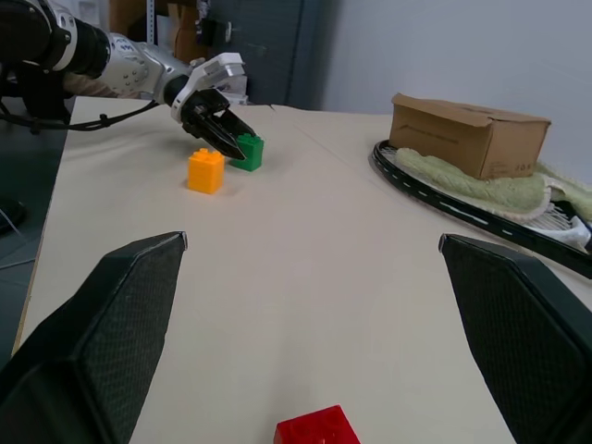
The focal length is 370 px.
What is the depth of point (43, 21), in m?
0.33
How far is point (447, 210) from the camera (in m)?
0.44
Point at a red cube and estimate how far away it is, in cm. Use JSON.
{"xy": [326, 425], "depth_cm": 14.6}
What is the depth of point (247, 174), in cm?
45.5
